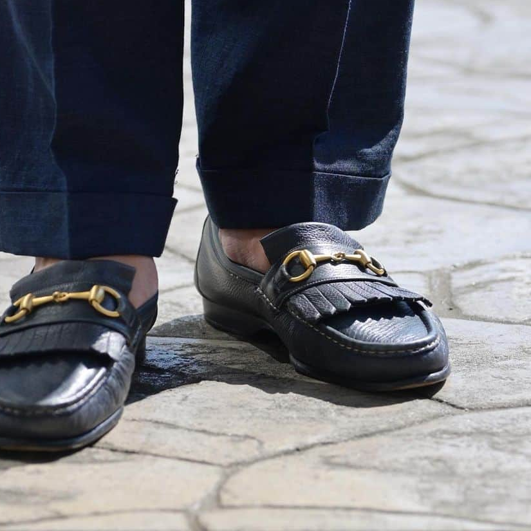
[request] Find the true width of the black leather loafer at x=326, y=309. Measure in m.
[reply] 0.10 m
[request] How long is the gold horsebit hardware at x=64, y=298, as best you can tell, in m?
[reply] 0.08 m
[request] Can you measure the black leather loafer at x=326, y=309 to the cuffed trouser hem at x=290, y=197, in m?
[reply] 0.09 m
